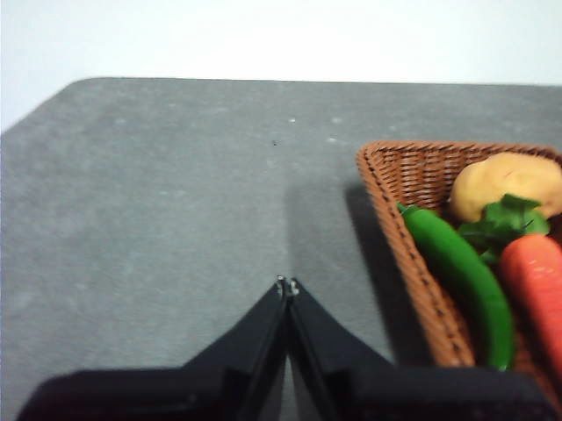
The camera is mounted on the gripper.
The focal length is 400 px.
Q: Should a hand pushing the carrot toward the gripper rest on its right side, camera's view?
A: yes
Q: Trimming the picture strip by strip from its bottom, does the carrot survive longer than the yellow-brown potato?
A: no
